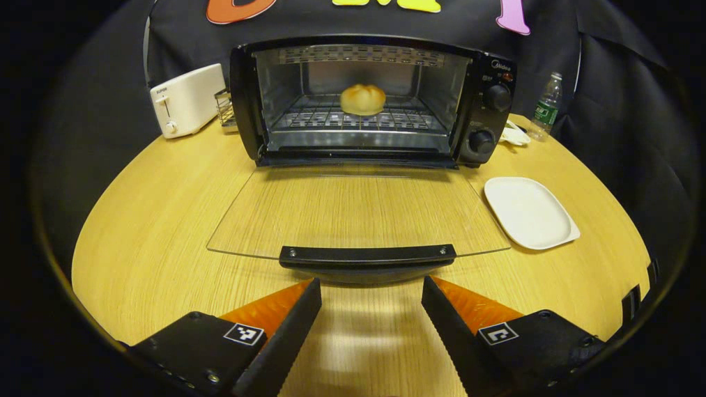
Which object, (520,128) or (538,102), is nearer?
(538,102)

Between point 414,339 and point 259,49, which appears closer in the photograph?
point 414,339

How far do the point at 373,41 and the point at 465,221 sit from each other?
0.756ft

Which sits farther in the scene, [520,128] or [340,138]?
[520,128]

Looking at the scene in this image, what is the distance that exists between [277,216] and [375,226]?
0.104 metres

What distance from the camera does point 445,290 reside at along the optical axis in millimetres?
117

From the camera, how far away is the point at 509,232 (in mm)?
193

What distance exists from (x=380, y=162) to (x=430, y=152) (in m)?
0.065

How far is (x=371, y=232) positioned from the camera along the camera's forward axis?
21.0cm

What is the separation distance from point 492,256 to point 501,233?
0.123ft

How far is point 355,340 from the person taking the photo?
0.443 feet

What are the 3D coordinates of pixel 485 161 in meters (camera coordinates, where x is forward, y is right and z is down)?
(0.255, 0.176, -0.054)

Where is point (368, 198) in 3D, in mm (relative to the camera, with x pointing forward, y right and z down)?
(247, 17, 0)

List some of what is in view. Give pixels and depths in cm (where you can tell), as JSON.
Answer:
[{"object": "black electric oven", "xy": [489, 106], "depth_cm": 19.2}, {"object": "water bottle", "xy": [547, 106]}, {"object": "round bread bun", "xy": [362, 99], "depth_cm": 27.1}, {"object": "white toaster", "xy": [186, 99]}, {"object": "empty white plate", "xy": [530, 212], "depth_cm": 21.6}]

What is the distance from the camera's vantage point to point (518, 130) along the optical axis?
362mm

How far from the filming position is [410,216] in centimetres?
22.5

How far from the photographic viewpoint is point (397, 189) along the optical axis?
25.8 centimetres

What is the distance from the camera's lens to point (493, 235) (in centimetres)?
20.0
